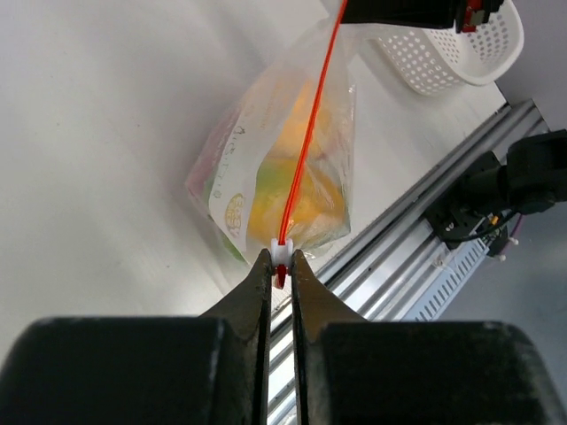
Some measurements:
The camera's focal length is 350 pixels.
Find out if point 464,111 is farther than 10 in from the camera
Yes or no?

yes

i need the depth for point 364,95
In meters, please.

0.488 m

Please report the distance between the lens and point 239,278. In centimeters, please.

35.8 cm

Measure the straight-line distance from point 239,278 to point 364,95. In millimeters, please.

312 mm

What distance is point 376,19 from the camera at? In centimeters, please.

24.4 cm

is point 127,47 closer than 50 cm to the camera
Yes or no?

yes

